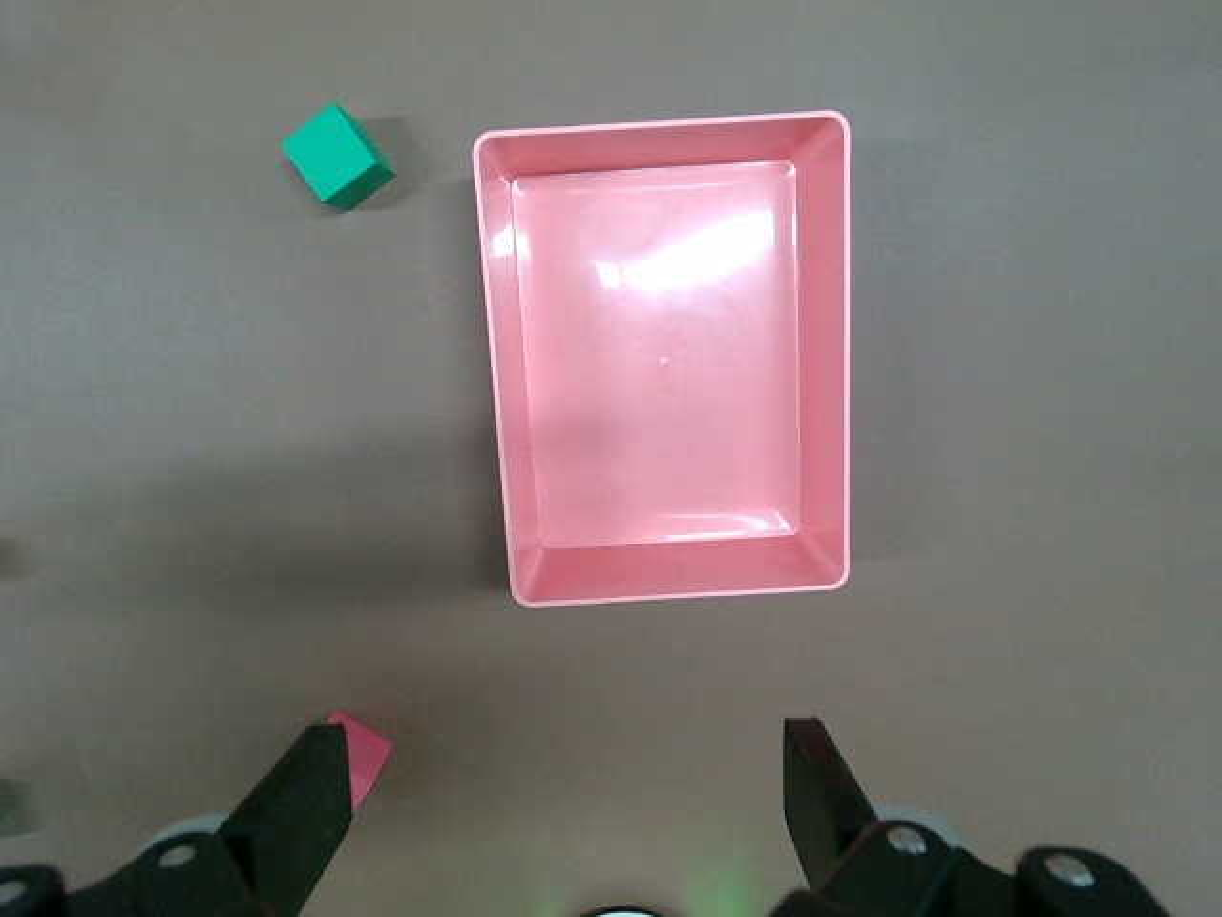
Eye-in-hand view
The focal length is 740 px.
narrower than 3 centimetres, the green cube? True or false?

false

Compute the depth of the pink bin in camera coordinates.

57.5 centimetres

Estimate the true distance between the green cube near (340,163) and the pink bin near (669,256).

24.7 centimetres

